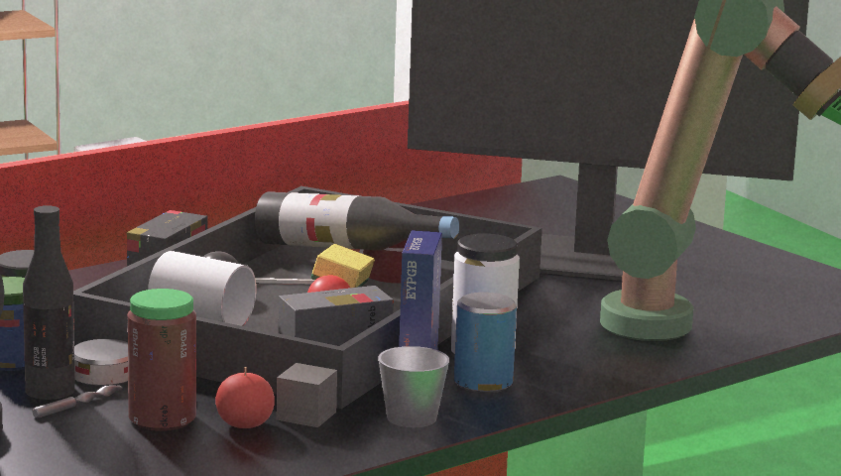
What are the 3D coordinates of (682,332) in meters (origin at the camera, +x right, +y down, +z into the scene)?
(0.353, 0.127, 2.831)

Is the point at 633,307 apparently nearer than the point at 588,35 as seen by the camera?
Yes

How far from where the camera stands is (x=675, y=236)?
2772 mm

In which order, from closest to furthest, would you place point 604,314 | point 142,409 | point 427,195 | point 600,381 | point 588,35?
point 142,409 → point 600,381 → point 604,314 → point 588,35 → point 427,195

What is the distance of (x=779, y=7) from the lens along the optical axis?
8.954 ft

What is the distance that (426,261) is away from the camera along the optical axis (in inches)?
100.21

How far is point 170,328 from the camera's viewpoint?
242.5cm

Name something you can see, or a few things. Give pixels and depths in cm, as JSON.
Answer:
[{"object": "sponge", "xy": [343, 265], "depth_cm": 285.4}]

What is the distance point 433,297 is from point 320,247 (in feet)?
1.993

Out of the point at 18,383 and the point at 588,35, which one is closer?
the point at 18,383

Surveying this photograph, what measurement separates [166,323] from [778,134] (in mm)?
1041

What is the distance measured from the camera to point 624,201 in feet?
11.350

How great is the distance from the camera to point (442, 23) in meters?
3.084

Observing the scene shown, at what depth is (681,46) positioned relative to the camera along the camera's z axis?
3.023 metres

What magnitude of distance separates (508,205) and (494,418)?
3.020 ft

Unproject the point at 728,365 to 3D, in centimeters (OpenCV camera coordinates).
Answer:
(40.1, 16.6, 274.1)

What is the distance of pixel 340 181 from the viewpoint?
135.70 inches

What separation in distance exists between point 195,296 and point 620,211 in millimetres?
910
